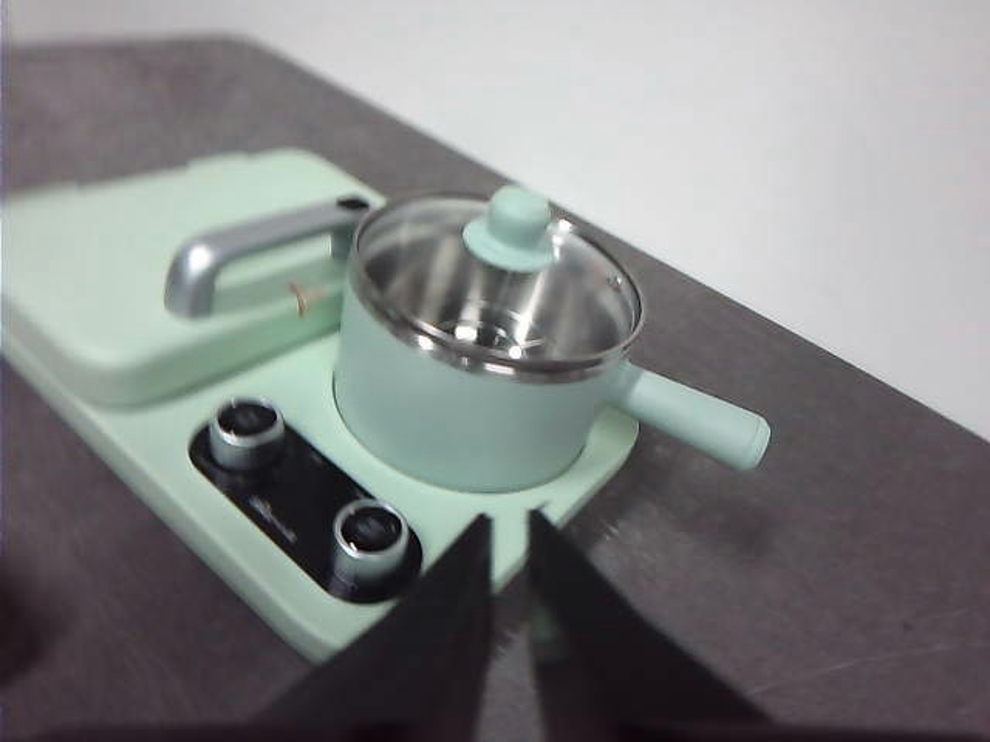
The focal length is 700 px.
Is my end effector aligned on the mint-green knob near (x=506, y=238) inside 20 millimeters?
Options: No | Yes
Yes

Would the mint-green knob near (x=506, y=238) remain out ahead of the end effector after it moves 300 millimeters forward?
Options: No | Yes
No

